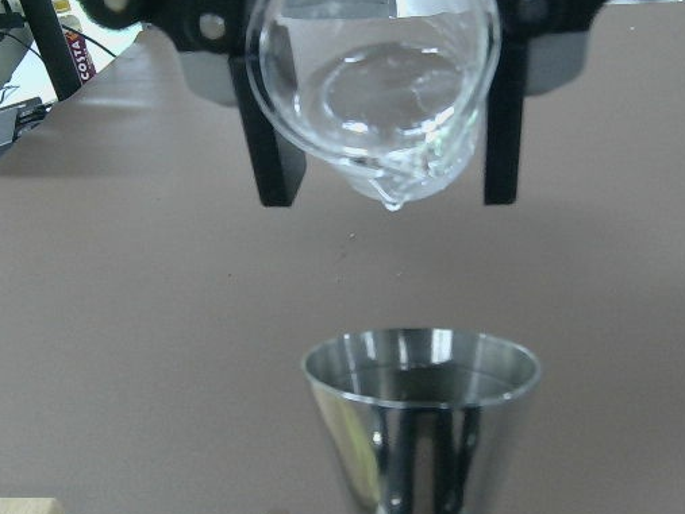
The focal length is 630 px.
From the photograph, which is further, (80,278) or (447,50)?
(80,278)

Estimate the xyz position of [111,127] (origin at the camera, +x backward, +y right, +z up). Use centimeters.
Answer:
(-83.0, -30.0, 16.9)

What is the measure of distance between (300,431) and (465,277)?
0.19m

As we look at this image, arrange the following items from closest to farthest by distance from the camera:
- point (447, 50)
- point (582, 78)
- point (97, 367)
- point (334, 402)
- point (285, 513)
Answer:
1. point (334, 402)
2. point (447, 50)
3. point (285, 513)
4. point (97, 367)
5. point (582, 78)

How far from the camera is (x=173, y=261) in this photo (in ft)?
1.85

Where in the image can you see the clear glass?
(374,57)

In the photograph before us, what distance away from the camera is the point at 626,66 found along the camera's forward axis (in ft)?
2.79

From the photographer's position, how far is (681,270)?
1.605 ft

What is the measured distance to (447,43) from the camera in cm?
13.8

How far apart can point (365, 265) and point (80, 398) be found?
239mm

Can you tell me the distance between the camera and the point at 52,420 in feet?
1.39

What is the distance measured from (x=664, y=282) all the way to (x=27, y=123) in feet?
3.08

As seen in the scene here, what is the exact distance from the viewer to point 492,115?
148 mm

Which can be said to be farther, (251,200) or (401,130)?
(251,200)

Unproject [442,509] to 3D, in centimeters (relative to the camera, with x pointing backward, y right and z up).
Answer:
(-11.3, 1.8, -4.5)

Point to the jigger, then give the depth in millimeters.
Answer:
[422,429], 104 millimeters

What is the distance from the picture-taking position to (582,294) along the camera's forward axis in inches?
18.76

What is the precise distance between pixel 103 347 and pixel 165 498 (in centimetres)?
15.3

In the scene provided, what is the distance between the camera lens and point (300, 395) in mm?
422
